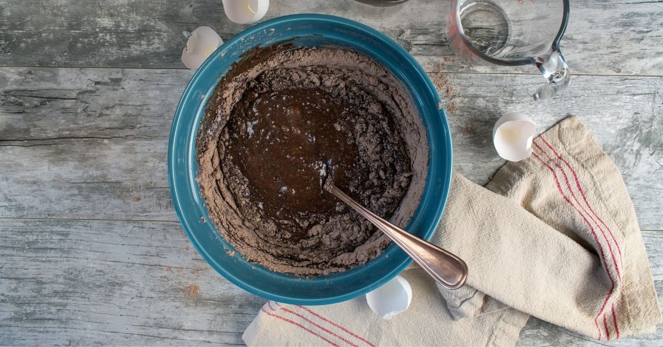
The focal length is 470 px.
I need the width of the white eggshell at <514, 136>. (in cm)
That'd be about 3.9 cm.

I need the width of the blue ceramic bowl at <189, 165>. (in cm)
That'd be about 26.0 cm.

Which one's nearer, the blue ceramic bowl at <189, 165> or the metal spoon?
the metal spoon

